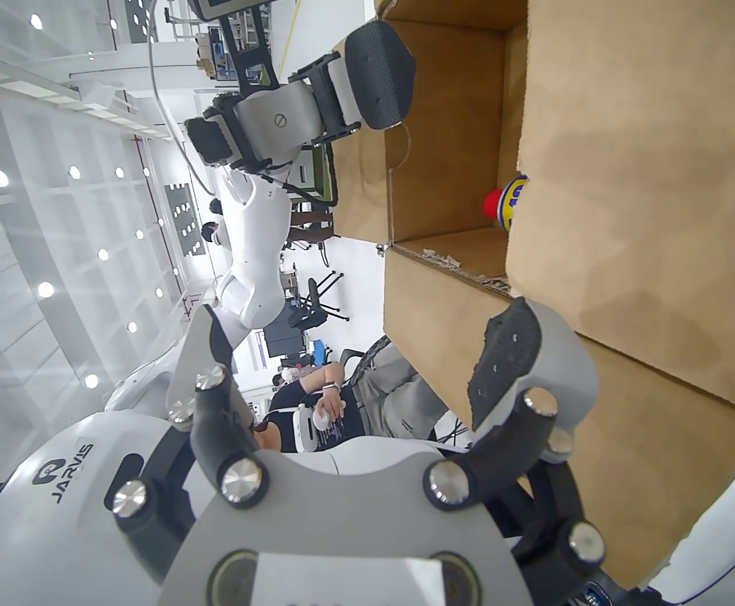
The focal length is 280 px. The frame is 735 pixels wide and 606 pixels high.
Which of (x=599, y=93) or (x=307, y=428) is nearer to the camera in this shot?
(x=599, y=93)

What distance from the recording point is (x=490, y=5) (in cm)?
22.9

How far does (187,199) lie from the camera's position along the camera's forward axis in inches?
228.60

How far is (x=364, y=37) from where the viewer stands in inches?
6.20

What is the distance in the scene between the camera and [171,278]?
5.87 metres

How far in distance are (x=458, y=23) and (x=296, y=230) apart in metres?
3.19

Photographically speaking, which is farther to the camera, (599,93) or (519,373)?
(599,93)

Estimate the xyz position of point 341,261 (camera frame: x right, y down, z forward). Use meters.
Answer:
(-0.213, -0.402, 3.438)

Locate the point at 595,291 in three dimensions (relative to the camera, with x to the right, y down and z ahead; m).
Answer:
(0.110, -0.002, 0.121)

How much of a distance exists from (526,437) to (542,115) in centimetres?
14.4

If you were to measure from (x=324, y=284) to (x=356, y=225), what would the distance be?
371.7cm

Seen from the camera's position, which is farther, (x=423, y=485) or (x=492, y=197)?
(x=492, y=197)

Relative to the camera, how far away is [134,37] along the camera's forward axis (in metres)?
4.48

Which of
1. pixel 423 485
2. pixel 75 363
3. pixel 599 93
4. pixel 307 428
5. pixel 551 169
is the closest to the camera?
pixel 423 485

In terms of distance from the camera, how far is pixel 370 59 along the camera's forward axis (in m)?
0.16

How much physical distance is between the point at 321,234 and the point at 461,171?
3.06 meters

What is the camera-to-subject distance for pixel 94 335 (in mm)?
3903

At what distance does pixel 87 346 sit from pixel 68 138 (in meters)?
3.25

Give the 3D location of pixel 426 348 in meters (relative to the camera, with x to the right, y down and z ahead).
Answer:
(0.068, 0.054, 0.275)

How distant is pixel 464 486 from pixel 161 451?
7.9cm

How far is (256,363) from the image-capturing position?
530.8 cm

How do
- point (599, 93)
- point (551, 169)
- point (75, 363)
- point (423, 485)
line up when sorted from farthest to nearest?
point (75, 363), point (551, 169), point (599, 93), point (423, 485)

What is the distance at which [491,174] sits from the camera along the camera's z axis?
1.142ft
